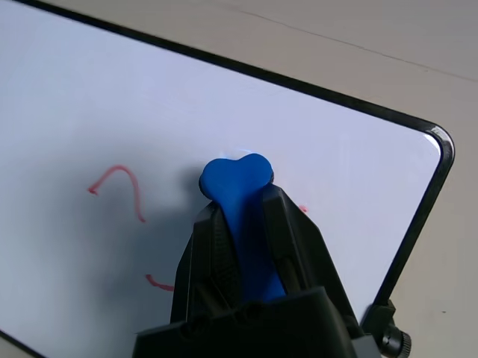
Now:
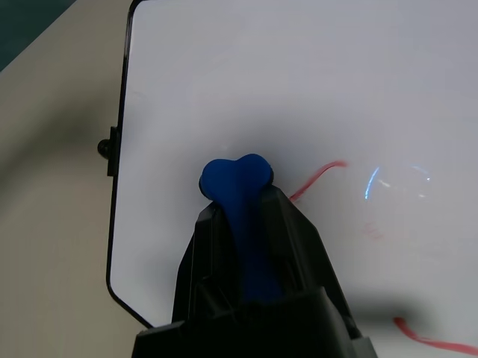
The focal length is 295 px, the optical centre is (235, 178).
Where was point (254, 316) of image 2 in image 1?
on the gripper
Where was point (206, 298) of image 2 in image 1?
on the gripper
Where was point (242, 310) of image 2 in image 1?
on the gripper
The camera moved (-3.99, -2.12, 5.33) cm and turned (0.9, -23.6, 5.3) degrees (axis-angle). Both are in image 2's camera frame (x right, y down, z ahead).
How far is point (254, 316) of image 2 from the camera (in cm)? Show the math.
In image 1: it moves with the camera, so can't triangulate
Estimated depth ≈ 6.7 cm
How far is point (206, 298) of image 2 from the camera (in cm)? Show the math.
In image 1: it moves with the camera, so can't triangulate
Estimated depth ≈ 8.3 cm
